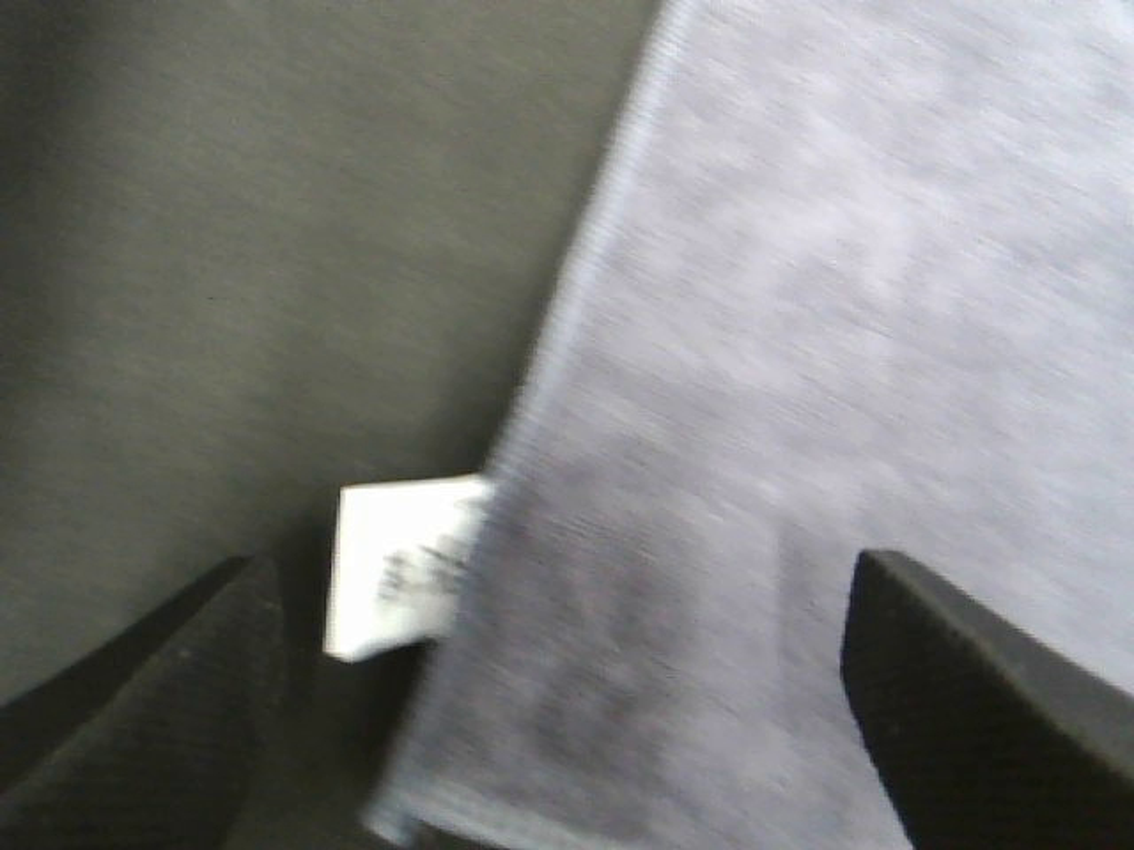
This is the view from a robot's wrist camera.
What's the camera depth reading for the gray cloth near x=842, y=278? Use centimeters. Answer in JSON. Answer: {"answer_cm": 18.7}
